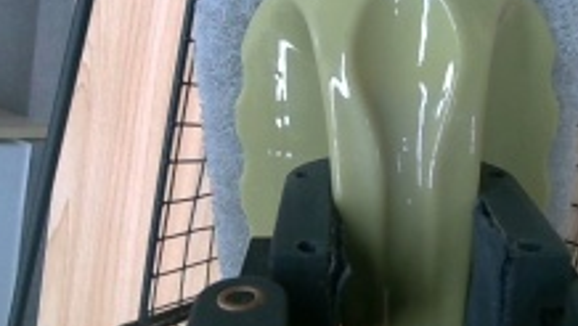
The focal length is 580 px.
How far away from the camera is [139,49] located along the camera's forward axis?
0.32 metres

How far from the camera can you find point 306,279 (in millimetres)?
75

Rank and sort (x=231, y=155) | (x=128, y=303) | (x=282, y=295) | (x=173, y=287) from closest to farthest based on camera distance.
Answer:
(x=282, y=295) < (x=231, y=155) < (x=173, y=287) < (x=128, y=303)

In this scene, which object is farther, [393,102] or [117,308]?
[117,308]

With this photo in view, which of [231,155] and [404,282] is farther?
[231,155]

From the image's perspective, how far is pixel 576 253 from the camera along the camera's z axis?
0.611 feet

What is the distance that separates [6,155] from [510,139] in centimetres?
131.7

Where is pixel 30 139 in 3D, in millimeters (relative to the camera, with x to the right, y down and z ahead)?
(-556, -51, 1298)

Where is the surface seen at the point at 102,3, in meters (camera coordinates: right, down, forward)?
(-0.103, -0.089, 0.332)

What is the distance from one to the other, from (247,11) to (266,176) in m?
0.03

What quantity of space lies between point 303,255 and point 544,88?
2.16 inches

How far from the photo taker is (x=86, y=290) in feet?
1.16

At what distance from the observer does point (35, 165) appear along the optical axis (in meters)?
1.31

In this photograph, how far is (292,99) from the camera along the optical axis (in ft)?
0.33

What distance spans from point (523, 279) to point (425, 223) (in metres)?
0.02

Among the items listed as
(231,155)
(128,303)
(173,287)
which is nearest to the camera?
(231,155)

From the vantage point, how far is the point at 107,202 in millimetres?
338

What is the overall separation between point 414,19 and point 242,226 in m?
0.06

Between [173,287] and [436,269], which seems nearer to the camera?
[436,269]

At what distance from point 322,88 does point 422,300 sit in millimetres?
36

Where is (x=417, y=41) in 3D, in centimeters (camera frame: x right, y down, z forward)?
(1.9, -1.8, 8.3)

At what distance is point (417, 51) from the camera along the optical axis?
83mm

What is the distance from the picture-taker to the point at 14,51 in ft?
4.90
